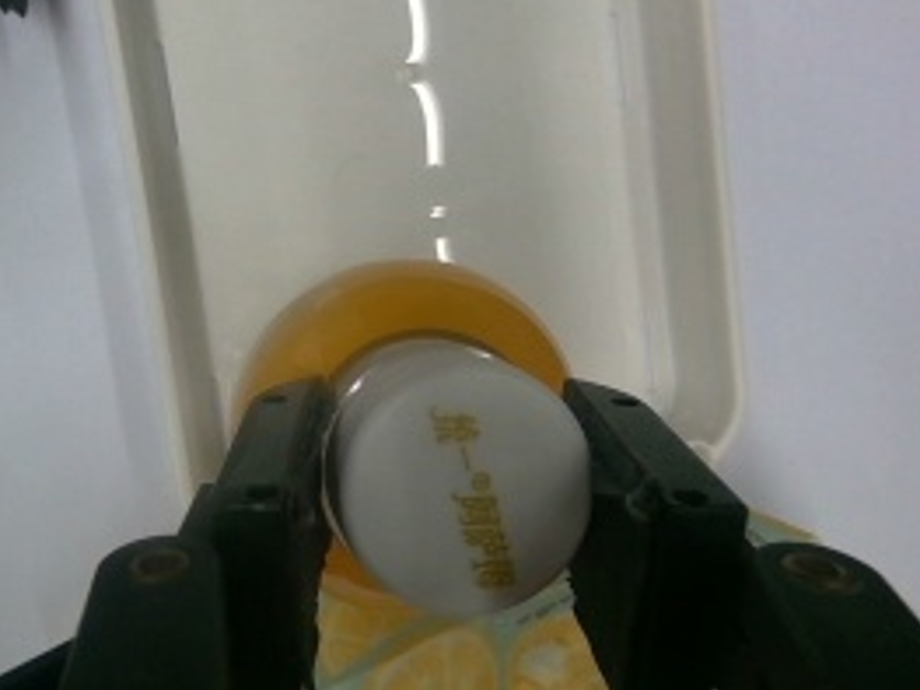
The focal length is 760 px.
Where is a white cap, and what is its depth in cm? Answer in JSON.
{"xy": [456, 453], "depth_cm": 8.8}
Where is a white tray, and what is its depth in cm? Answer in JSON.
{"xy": [473, 127], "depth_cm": 28.6}
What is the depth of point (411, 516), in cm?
8.8
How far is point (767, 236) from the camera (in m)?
0.320
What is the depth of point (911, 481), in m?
0.348
